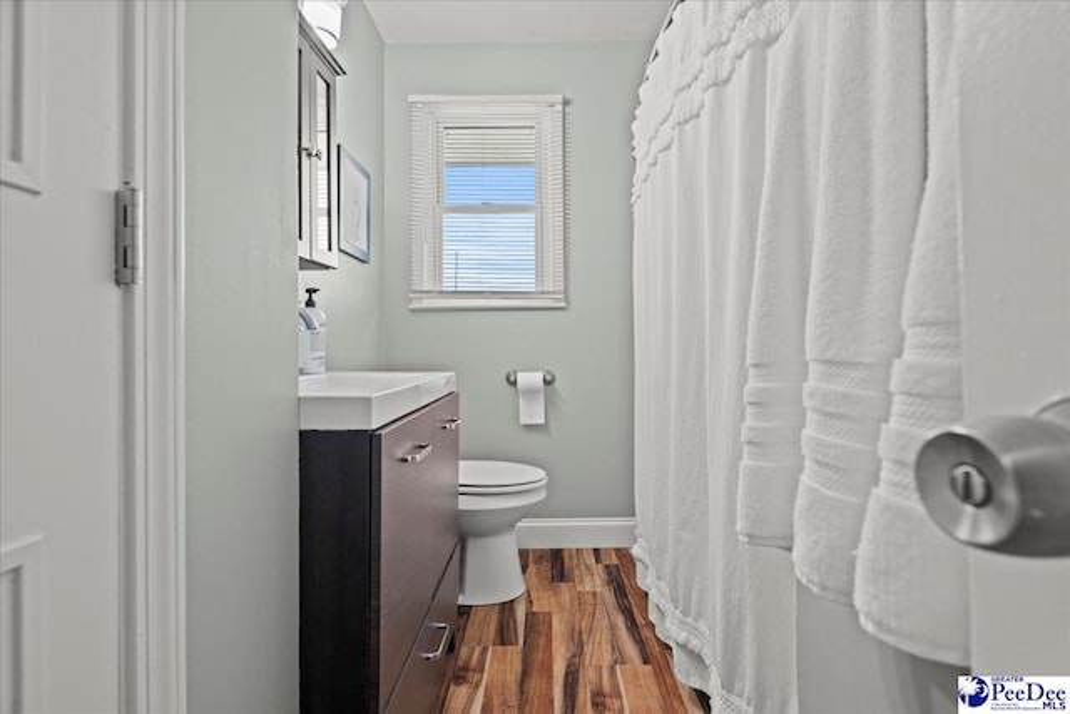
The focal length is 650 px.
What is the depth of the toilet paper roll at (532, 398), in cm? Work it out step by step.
Opposite edges: (530, 371), (532, 426)
Real size ≈ 24.5 cm
Size in pixels = √((532 - 530)² + (426 - 371)²) = 55 px
Depth = focal length · real size / size in pixels = 650 · 24.5 / 55 = 289.5 cm
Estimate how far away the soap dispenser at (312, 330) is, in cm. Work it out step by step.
Opposite edges: (312, 286), (312, 374)
Real size ≈ 24.7 cm
Size in pixels = 374 - 286 = 88 px
Depth = focal length · real size / size in pixels = 650 · 24.7 / 88 = 182.4 cm
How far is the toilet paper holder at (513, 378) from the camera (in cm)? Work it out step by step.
Opposite edges: (504, 378), (556, 377)
Real size ≈ 23.8 cm
Size in pixels = √((556 - 504)² + (378 - 377)²) = 52 px
Depth = focal length · real size / size in pixels = 650 · 23.8 / 52 = 297.5 cm
